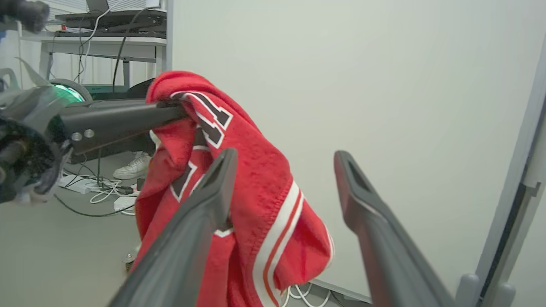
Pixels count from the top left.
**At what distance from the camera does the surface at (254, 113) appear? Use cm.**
72.2 cm.

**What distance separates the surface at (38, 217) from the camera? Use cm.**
106.7 cm.

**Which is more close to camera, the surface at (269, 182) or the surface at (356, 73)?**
The surface at (269, 182).

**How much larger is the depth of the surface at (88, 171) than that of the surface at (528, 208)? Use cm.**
104.2 cm.

